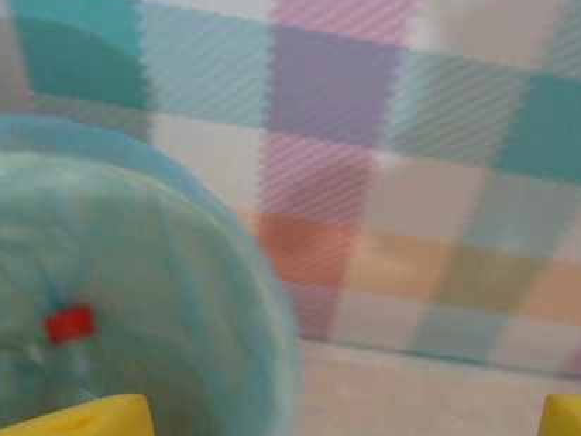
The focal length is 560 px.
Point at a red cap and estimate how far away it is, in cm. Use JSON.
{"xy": [69, 322], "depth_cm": 36.4}
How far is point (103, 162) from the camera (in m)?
0.30
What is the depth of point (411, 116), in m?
0.40
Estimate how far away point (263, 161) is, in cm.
44.2
